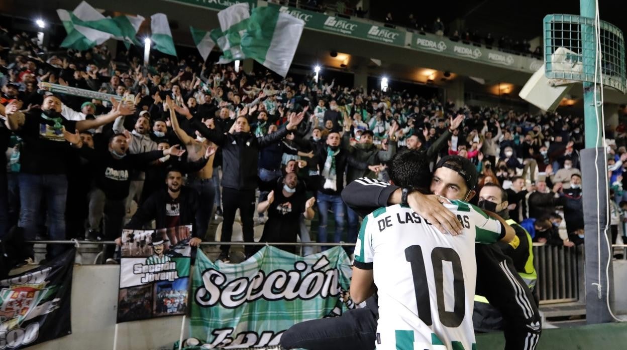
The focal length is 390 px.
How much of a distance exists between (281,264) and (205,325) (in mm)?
1191

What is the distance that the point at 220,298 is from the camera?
4.88 metres

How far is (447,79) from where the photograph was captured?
943 inches

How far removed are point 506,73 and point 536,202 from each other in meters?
16.4

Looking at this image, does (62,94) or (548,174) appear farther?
(548,174)

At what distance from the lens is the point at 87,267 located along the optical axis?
4438 mm

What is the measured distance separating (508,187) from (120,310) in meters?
7.98

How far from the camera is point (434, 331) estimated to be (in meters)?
1.53

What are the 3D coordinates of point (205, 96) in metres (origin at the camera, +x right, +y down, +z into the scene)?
(-2.62, -1.92, 9.45)

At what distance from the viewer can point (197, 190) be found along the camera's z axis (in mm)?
5699

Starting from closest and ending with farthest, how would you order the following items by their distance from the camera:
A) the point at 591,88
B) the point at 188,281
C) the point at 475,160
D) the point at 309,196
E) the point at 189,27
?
the point at 591,88 → the point at 188,281 → the point at 309,196 → the point at 475,160 → the point at 189,27

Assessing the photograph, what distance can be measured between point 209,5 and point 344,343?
1506 centimetres

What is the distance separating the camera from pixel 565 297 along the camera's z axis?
22.7 feet

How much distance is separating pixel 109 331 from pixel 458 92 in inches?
926

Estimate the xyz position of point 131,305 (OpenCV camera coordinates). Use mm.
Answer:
(-2130, 1535, 4559)

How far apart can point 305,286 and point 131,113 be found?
3.45 metres

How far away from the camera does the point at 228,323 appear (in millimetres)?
4855

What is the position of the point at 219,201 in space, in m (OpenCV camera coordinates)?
(-1.74, 0.50, 7.20)

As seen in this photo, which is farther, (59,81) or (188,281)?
(59,81)

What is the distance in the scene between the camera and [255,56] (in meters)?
6.88

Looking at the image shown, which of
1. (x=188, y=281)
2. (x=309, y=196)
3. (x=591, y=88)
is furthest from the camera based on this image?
(x=309, y=196)

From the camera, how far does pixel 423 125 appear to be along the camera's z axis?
1264 cm

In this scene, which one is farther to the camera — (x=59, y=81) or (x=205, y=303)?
(x=59, y=81)
